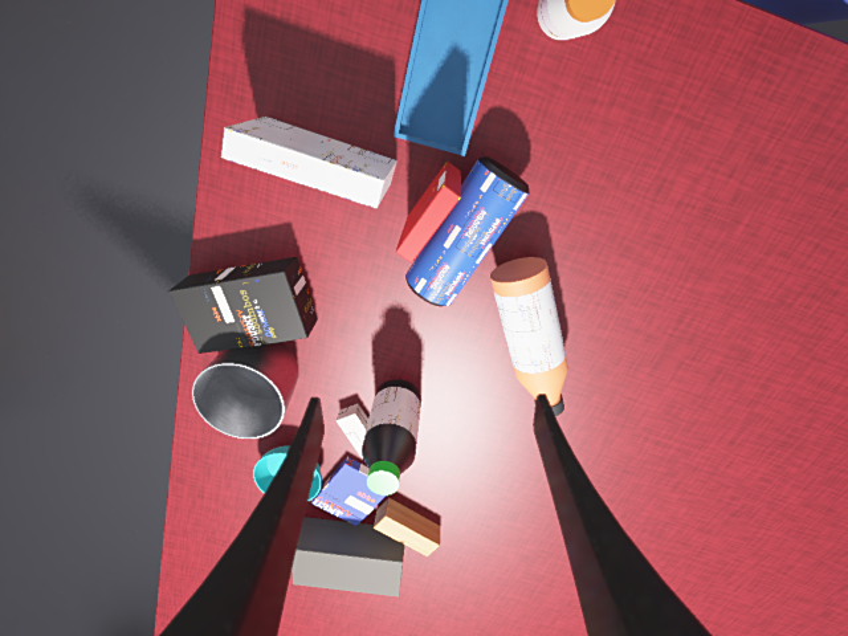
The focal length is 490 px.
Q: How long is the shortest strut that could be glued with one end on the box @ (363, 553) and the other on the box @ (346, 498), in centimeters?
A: 0.9 cm
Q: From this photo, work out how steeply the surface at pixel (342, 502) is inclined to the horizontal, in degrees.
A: 0 deg
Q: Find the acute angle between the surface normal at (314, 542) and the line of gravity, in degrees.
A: 90 deg
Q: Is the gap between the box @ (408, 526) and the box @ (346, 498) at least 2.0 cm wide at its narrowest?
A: no
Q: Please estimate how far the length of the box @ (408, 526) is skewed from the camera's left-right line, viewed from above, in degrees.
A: 36 deg
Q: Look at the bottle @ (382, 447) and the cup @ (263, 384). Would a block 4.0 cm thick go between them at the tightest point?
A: yes
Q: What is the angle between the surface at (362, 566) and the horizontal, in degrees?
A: 0 deg
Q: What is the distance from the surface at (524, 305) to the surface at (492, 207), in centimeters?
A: 9.6 cm
